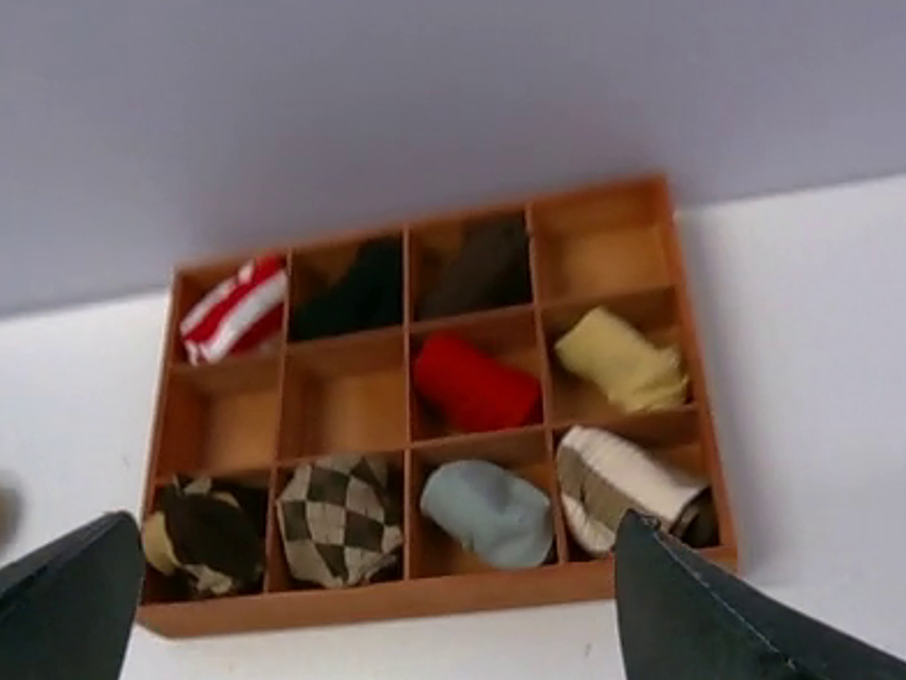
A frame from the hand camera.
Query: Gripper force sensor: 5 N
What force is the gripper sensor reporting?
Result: The gripper force sensor is reporting 5 N.
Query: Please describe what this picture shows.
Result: The picture shows a divided orange-brown box on a white surface, with rolled or folded fabric items of various colours and patterns in most of its compartments and two dark gripper fingers at the lower edges.
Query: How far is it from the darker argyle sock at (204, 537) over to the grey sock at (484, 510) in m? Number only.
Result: 0.161
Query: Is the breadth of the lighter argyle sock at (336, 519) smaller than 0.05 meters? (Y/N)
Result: N
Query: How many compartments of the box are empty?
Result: Three compartments.
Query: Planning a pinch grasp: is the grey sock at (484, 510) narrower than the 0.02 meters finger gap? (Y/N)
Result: N
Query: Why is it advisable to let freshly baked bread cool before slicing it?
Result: Cooling allows the crumb to set, so that the bread slices cleanly without becoming gummy.
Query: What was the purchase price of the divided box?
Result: The photo cannot show that.
